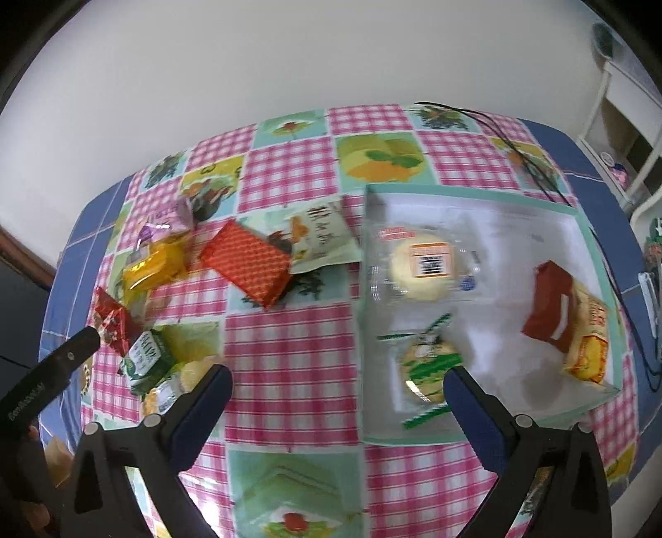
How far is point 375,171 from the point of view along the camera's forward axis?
274 mm

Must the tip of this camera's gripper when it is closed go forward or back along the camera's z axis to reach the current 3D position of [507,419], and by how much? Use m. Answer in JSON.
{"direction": "back", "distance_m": 0.067}

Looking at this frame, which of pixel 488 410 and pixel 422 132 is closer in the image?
pixel 488 410

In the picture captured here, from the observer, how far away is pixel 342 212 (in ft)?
0.823

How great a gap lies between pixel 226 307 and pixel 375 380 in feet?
0.515

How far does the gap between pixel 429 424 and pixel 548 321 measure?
14.1 centimetres

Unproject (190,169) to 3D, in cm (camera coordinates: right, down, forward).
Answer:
(-23.6, -19.9, 33.1)

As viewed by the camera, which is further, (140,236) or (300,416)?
(140,236)

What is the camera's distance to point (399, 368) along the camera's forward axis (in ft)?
0.636

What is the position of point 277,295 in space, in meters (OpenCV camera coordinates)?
(-0.052, 0.004, 0.225)

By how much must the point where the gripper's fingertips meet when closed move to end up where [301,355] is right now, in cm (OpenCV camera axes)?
(-2.9, 1.8, 8.1)

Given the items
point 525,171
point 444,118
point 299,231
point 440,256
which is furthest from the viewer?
point 444,118

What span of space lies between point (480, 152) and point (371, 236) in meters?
0.233

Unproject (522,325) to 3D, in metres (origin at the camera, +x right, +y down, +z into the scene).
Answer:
(0.175, 0.032, 0.191)

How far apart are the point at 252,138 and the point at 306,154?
0.380 ft

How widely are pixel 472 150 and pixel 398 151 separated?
0.365 feet

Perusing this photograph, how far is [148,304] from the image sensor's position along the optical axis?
9.84 inches

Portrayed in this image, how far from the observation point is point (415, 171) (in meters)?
0.270

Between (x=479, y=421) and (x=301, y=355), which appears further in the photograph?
(x=301, y=355)

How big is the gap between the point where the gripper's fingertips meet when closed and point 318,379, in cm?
8.1

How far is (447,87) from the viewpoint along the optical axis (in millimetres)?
303

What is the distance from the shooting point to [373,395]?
188 mm

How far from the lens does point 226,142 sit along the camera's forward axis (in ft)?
1.119

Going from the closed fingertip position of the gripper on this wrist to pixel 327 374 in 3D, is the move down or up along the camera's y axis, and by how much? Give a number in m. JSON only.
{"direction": "down", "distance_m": 0.032}

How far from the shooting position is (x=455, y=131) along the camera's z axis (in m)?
0.298

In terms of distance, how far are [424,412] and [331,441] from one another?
0.077 m

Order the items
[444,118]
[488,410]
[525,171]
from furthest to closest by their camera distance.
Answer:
[444,118] > [525,171] > [488,410]
